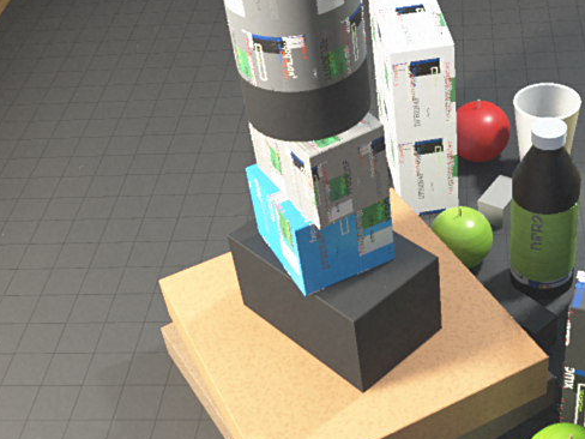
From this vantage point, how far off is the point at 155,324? 952 millimeters.
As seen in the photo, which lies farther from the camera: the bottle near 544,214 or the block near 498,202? The block.
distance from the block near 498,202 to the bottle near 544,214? 146 millimeters.
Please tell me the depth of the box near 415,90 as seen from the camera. 921 millimeters.
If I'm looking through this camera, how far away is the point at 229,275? 869 millimeters.
